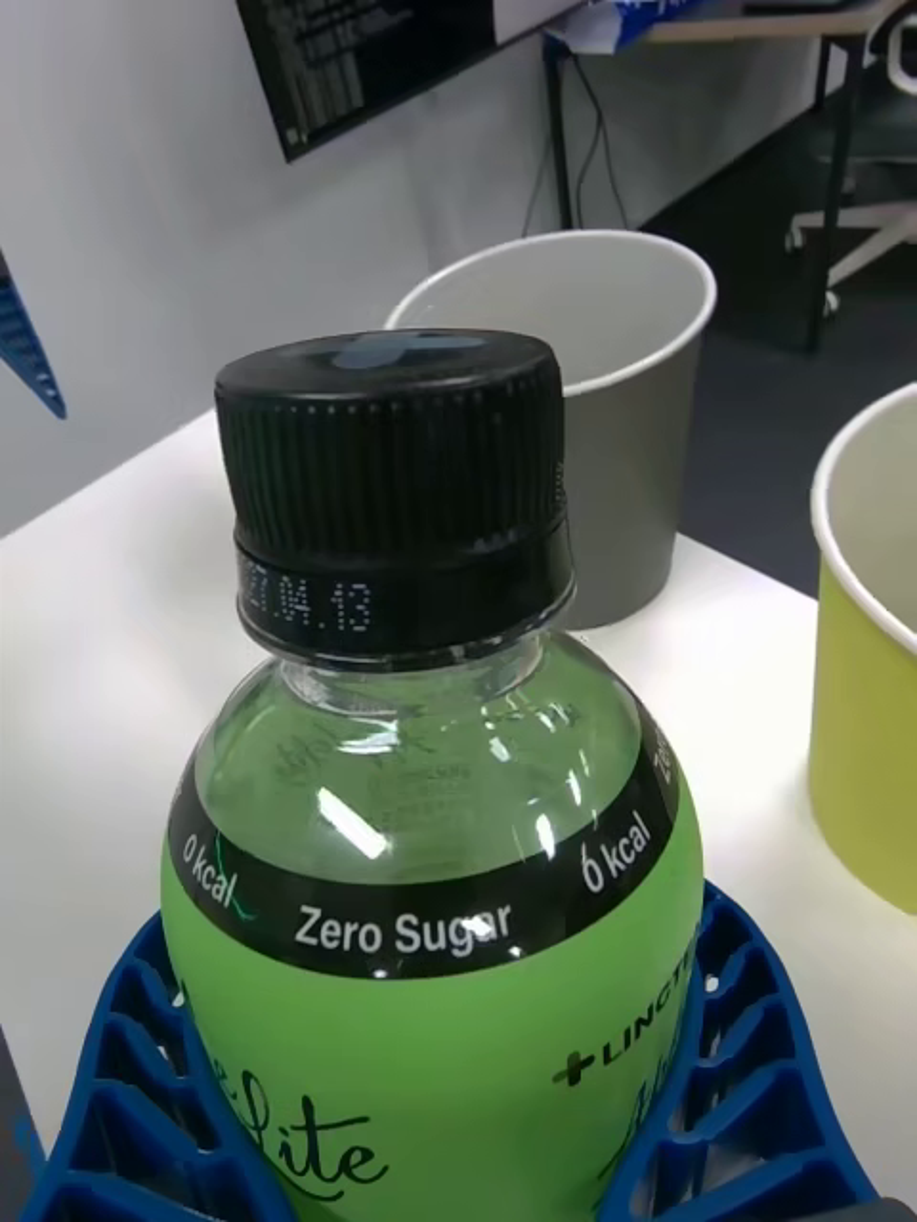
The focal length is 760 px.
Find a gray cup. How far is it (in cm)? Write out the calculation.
Position in the image: (625, 333)
Opposite edges: (515, 242), (677, 513)
Span in the image = √((677 − 515)² + (513 − 242)²) = 316 px
Real span ≈ 22.7 cm
Depth = focal length × real span / span in the image = 760 × 22.7 / 316 = 54.6 cm
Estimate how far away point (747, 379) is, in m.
1.971
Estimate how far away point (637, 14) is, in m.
1.733
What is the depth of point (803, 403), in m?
1.851
